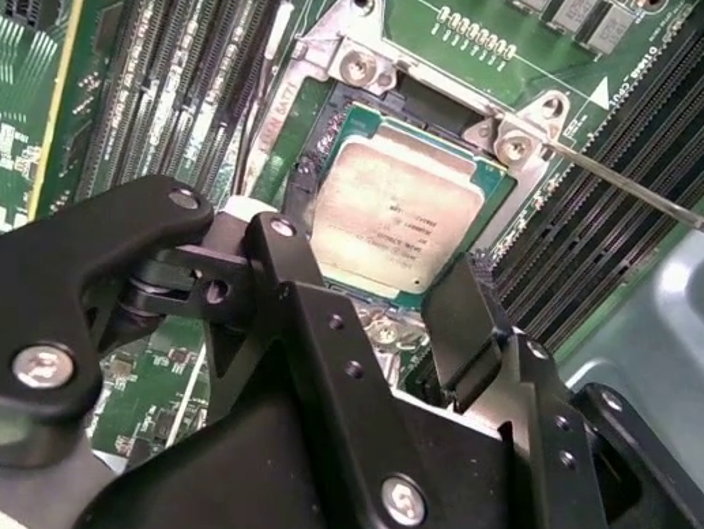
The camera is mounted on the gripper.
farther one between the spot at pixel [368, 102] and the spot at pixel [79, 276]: spot at pixel [368, 102]
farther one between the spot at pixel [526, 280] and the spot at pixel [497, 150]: spot at pixel [526, 280]
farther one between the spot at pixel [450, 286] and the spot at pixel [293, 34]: spot at pixel [450, 286]
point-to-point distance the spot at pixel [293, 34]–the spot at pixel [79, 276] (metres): 0.080
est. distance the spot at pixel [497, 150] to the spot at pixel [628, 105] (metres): 0.036
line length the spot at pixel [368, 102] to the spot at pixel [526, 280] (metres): 0.076
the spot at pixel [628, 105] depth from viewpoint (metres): 0.141
